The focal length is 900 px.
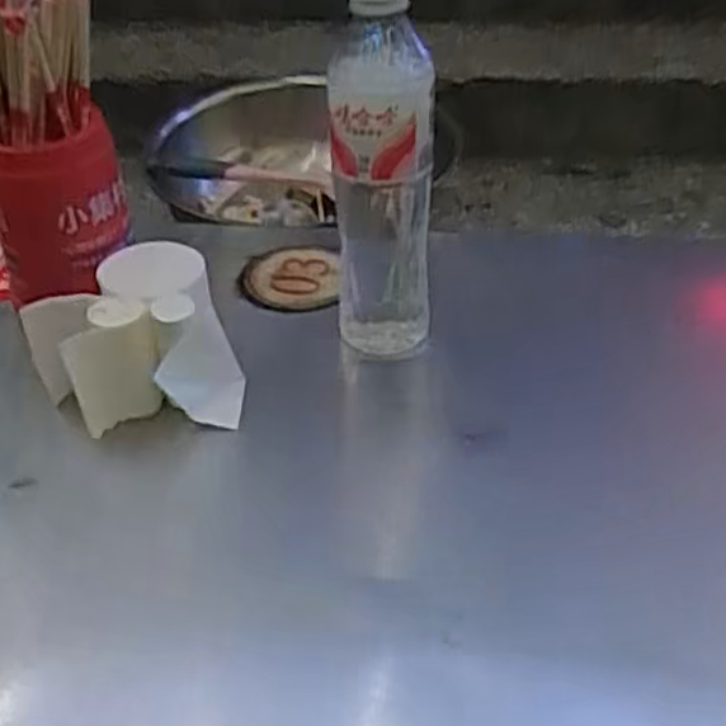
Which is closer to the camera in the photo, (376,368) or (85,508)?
(85,508)

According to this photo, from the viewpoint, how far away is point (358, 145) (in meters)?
0.495

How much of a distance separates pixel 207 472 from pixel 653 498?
0.848 feet

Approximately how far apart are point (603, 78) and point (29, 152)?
123.3 cm

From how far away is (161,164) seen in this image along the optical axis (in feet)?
3.687

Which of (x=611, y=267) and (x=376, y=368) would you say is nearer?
(x=376, y=368)

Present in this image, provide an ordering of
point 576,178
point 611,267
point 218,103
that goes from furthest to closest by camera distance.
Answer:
point 576,178, point 218,103, point 611,267

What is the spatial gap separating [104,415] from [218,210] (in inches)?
26.74

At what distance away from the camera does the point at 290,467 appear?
1.734 feet

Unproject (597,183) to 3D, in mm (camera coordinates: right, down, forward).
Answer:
(380, -289, 1522)

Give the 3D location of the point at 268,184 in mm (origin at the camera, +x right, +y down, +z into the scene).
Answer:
(-118, -220, 1147)

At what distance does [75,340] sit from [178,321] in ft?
0.191

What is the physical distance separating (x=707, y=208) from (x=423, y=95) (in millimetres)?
1063

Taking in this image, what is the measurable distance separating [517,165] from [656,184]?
0.221 meters

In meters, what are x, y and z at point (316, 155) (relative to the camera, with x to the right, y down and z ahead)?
(-0.064, -0.281, 1.270)

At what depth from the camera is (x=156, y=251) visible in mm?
574

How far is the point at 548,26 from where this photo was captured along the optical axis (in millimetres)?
1495

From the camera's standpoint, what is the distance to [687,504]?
0.514 meters

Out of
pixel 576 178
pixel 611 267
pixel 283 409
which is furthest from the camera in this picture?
pixel 576 178

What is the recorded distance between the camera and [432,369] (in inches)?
22.99

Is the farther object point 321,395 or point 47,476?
point 321,395

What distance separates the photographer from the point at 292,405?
22.48 inches

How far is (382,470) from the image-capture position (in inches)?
20.44
